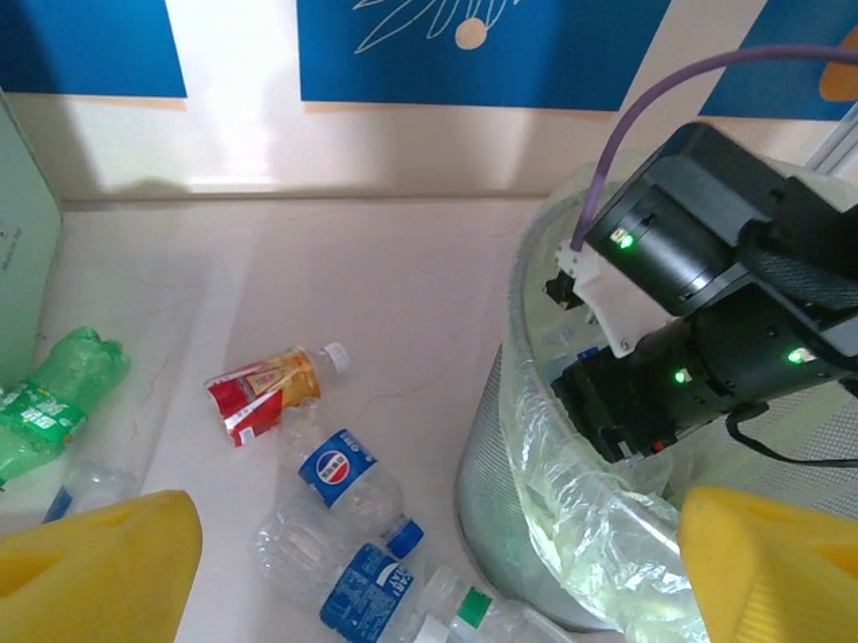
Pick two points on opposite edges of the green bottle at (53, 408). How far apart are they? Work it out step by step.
Physical size ~ 5.8 cm
Endpoints: (27, 380), (75, 432)
Apparent size = sqrt((75 - 27)**2 + (432 - 380)**2) = 71 px
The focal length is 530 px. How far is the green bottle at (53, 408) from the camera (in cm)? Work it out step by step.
Depth = focal length * physical size / apparent size = 530 * 5.8 / 71 = 43.3 cm
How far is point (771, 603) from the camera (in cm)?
7.0
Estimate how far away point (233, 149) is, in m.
0.646
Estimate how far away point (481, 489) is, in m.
0.400
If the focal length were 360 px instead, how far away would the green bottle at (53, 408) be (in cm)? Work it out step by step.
Depth = focal length * physical size / apparent size = 360 * 5.8 / 71 = 29.4 cm
